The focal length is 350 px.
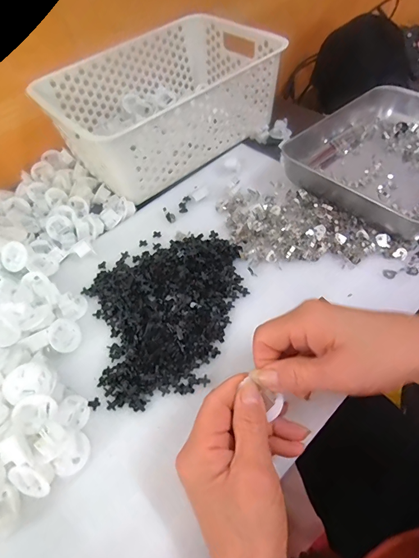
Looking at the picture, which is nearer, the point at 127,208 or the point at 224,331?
the point at 224,331

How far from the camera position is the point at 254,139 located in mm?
527

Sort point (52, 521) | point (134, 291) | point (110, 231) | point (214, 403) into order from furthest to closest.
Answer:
point (110, 231) → point (134, 291) → point (52, 521) → point (214, 403)

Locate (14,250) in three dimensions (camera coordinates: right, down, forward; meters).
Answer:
(-0.213, -0.031, 0.380)

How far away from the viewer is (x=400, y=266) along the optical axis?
35.9cm

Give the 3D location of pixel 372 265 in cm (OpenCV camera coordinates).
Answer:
(17.1, -1.4, 36.5)

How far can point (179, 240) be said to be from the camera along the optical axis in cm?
40.8

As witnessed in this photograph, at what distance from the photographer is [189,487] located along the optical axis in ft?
0.694

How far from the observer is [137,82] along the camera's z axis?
21.99 inches

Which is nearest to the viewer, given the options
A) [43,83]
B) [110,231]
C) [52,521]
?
[52,521]

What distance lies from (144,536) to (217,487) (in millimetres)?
94

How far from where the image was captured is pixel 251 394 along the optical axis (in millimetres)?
240

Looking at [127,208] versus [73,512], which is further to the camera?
[127,208]

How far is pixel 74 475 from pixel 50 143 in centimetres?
47.7

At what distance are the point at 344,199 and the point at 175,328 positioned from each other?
9.20 inches

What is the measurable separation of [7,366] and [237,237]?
260 millimetres

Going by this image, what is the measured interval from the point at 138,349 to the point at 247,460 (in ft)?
0.489

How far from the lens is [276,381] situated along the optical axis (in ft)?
0.785

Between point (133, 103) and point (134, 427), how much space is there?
18.96 inches

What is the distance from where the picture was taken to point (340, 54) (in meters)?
0.610

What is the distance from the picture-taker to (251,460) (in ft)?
0.685

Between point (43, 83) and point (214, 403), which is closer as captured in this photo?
point (214, 403)

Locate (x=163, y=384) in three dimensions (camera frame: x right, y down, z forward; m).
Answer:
(-0.041, 0.093, 0.306)
